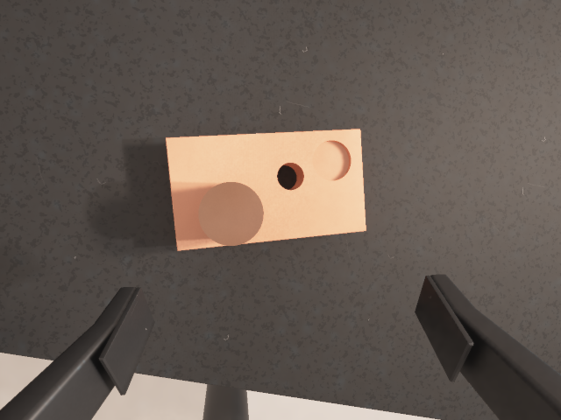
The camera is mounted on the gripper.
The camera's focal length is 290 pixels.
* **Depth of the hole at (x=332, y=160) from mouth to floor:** 0.005 m
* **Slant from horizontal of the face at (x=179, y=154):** 0 degrees
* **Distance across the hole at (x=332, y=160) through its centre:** 0.031 m
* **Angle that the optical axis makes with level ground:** 80 degrees
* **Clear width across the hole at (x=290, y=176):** 0.021 m
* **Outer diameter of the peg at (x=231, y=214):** 0.041 m
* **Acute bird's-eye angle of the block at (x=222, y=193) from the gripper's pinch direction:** 2 degrees
